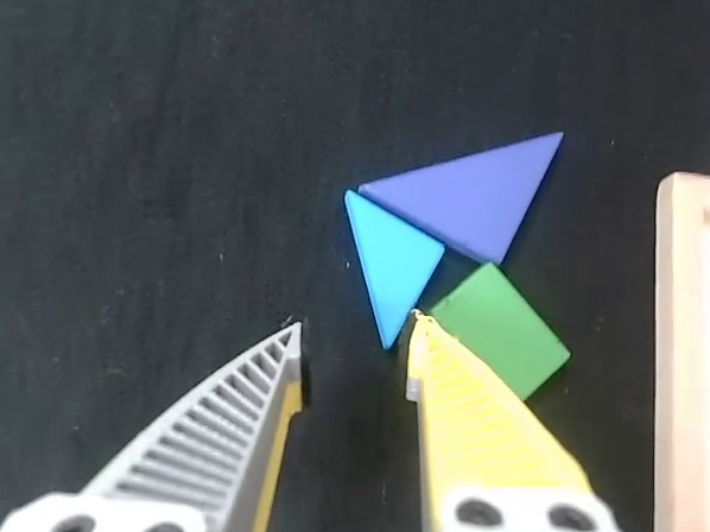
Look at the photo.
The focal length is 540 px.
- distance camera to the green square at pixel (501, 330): 6.1 in
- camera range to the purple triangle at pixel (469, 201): 6.4 in
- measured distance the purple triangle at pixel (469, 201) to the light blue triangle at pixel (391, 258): 1.2 in
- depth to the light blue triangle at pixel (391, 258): 6.3 in
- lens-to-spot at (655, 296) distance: 6.6 in
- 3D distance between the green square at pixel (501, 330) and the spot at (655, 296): 2.1 in
